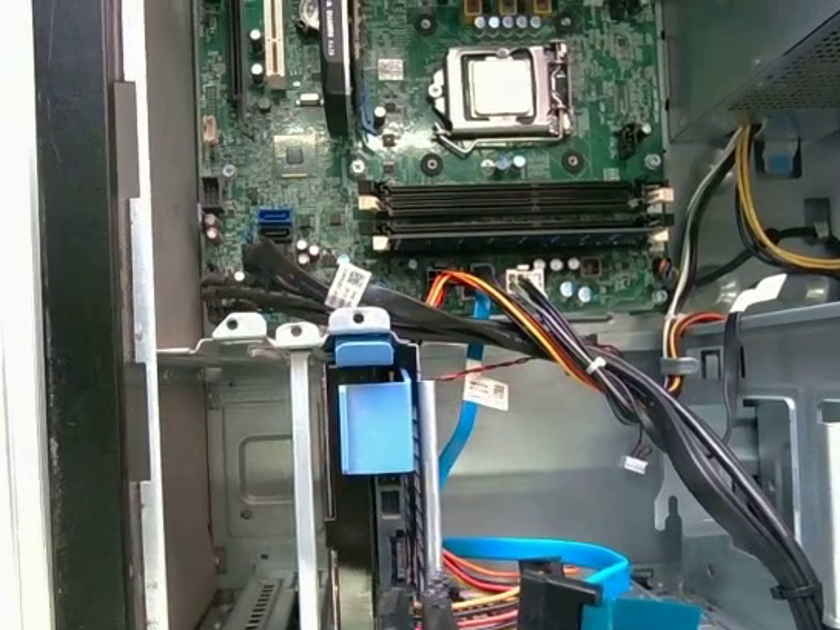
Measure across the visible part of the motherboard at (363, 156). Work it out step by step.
True span ~ 24.2 cm
Opposite edges: (201, 156), (663, 156)
Span in the image = 663 - 201 = 462 px
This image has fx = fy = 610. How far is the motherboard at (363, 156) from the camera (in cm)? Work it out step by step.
Distance from the camera = focal length * true span / span in the image = 610 * 24.2 / 462 = 32.0 cm
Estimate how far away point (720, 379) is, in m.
0.272
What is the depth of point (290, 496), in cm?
32.8
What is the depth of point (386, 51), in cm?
31.9
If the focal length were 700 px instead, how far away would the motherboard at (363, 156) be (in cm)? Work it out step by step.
Distance from the camera = focal length * true span / span in the image = 700 * 24.2 / 462 = 36.7 cm
